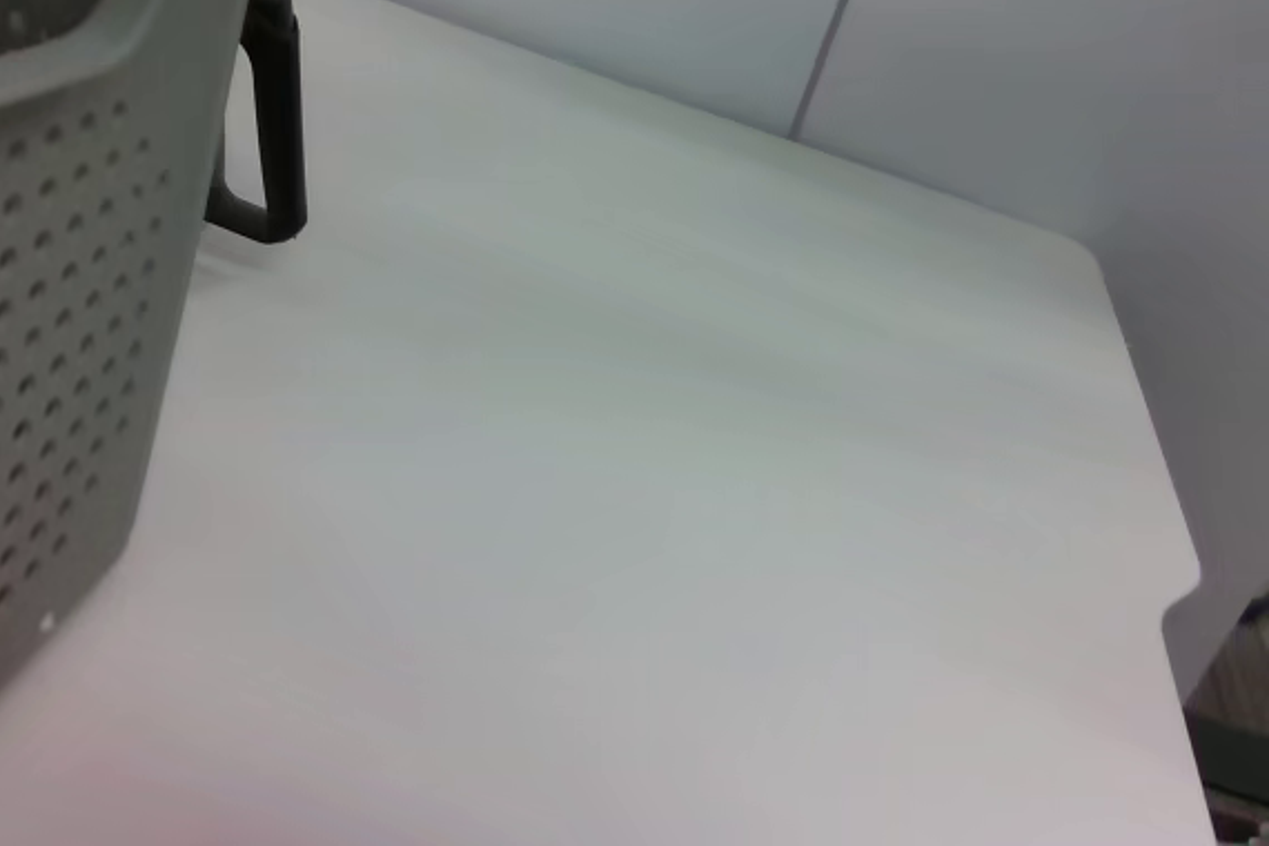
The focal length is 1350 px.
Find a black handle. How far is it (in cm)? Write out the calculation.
Location: (272, 27)
Edge pixels: (252, 239), (291, 4)
Size in the image = √((291 − 252)² + (239 − 4)²) = 238 px
Actual size ≈ 8.6 cm
Depth = focal length × actual size ÷ size in the image = 1350 × 8.6 ÷ 238 = 48.8 cm
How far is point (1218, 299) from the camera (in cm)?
84.8
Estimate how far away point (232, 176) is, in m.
0.58
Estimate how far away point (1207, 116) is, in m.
0.81
